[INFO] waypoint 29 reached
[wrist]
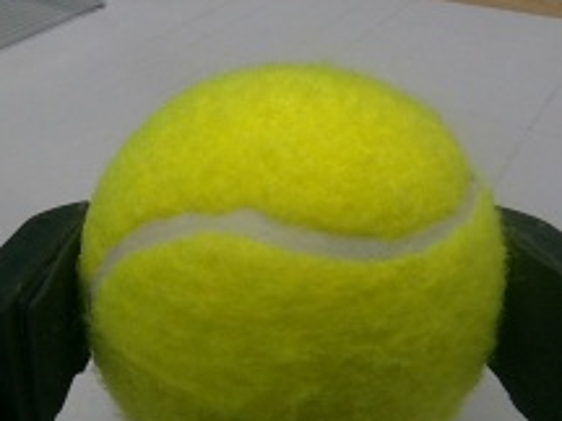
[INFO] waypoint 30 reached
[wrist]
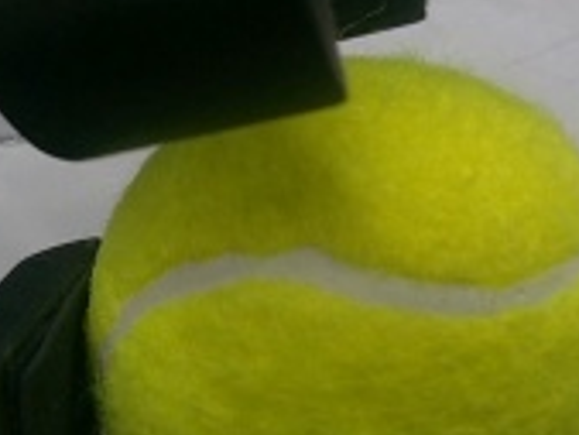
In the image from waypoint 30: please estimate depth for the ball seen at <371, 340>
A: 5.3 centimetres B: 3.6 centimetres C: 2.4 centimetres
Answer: A
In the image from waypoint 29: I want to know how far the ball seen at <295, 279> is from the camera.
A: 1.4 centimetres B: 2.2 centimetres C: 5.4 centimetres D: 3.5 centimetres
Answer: C
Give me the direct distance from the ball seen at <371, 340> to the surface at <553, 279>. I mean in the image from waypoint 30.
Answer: 1.5 centimetres
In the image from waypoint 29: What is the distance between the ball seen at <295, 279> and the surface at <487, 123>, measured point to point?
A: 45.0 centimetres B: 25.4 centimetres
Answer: B
